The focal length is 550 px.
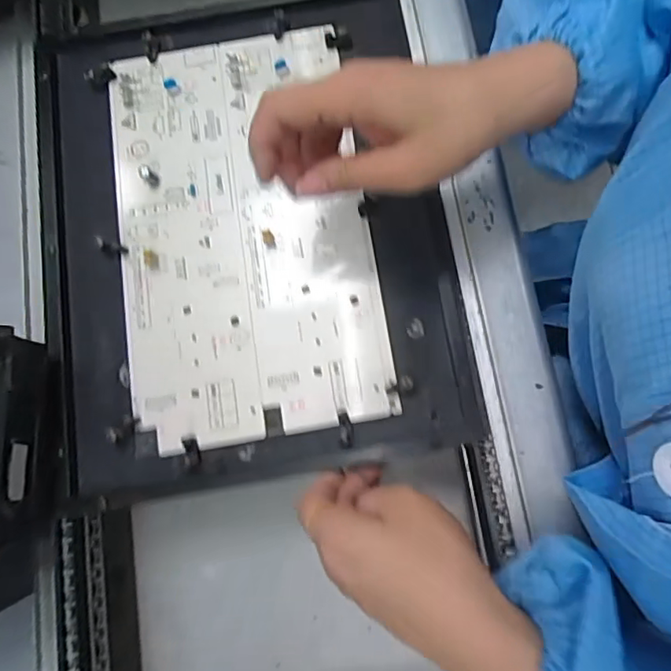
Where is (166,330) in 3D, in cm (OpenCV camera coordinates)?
(-11.4, -0.4, 38.8)

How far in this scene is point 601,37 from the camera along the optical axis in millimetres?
253

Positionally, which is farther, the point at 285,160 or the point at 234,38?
the point at 234,38

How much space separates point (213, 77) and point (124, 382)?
0.231 metres

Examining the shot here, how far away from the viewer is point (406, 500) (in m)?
0.291

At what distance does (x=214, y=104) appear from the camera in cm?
41.0

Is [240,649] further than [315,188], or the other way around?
[240,649]

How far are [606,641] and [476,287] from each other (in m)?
0.206

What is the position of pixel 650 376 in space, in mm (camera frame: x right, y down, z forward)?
(125, 16, 211)

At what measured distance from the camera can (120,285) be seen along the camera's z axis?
0.398 metres

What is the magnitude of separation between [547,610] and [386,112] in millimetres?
248

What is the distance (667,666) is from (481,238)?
0.253 meters

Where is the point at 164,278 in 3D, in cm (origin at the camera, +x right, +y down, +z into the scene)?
(-11.7, -4.0, 39.4)

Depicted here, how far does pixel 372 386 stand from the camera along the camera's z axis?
368 mm

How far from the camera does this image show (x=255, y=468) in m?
0.363

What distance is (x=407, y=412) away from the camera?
360 millimetres

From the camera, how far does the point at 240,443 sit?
14.66 inches

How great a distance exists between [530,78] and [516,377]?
179 mm

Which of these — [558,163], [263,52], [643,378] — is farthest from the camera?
[263,52]

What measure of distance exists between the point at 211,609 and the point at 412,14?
1.600 feet

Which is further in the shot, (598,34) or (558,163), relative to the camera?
(558,163)

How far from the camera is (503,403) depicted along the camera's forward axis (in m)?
0.350

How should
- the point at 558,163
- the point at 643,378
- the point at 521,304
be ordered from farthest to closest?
the point at 521,304, the point at 558,163, the point at 643,378
